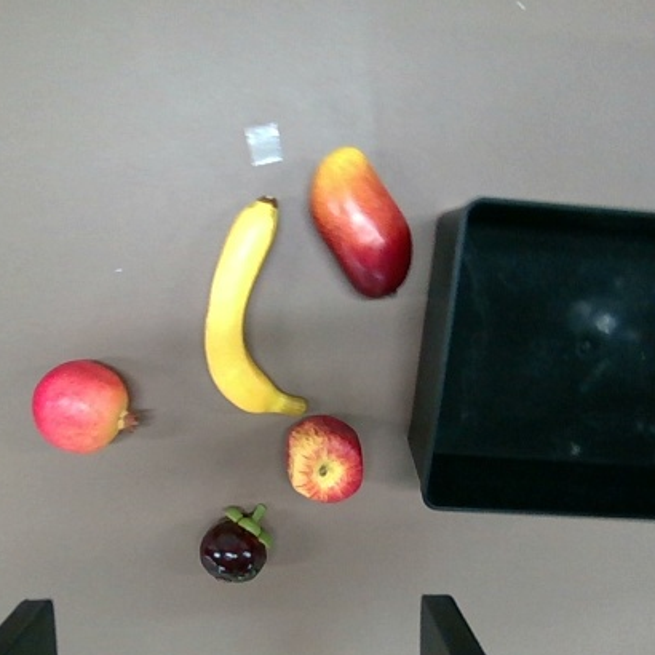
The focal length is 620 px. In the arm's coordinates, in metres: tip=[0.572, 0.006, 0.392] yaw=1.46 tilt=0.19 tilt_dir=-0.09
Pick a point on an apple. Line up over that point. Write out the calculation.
Apple: at (325, 446)
Where the gripper would land: (266, 323)
Offset right in the image ~ 0.047 m
Offset up in the image ~ -0.093 m
Image right, in the arm's axes = (cos(yaw), sin(yaw)) = (cos(1.46), sin(1.46)) = (0.111, 0.994)
Image up, in the arm's axes = (-sin(yaw), cos(yaw)) = (-0.994, 0.111)
Move = offset right * image right + offset up * image up = 0.047 * (0.111, 0.994) + (-0.093) * (-0.994, 0.111) = (0.098, 0.036) m
Goal = tip + move = (0.572, 0.006) + (0.098, 0.036) = (0.670, 0.042) m
Distance to move = sqrt(0.098**2 + 0.036**2) = 0.104 m
Lined up before the move (within 0.02 m)? 0.104 >= 0.02, so no
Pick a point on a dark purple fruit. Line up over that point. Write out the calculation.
Dark purple fruit: at (235, 545)
Where the gripper would land: (266, 323)
Offset right in the image ~ -0.033 m
Offset up in the image ~ -0.191 m
Image right, in the arm's axes = (cos(yaw), sin(yaw)) = (cos(1.46), sin(1.46)) = (0.111, 0.994)
Image up, in the arm's axes = (-sin(yaw), cos(yaw)) = (-0.994, 0.111)
Move = offset right * image right + offset up * image up = -0.033 * (0.111, 0.994) + (-0.191) * (-0.994, 0.111) = (0.186, -0.054) m
Goal = tip + move = (0.572, 0.006) + (0.186, -0.054) = (0.758, -0.048) m
Distance to move = sqrt(0.186**2 + (-0.054)**2) = 0.194 m
Lined up before the move (within 0.02 m)? 0.194 >= 0.02, so no
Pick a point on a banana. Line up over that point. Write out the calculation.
Banana: at (242, 382)
Where the gripper would land: (266, 323)
Offset right in the image ~ -0.022 m
Offset up in the image ~ -0.044 m
Image right, in the arm's axes = (cos(yaw), sin(yaw)) = (cos(1.46), sin(1.46)) = (0.111, 0.994)
Image up, in the arm's axes = (-sin(yaw), cos(yaw)) = (-0.994, 0.111)
Move = offset right * image right + offset up * image up = -0.022 * (0.111, 0.994) + (-0.044) * (-0.994, 0.111) = (0.041, -0.027) m
Goal = tip + move = (0.572, 0.006) + (0.041, -0.027) = (0.613, -0.021) m
Distance to move = sqrt(0.041**2 + (-0.027)**2) = 0.049 m
Lined up before the move (within 0.02 m)? 0.049 >= 0.02, so no
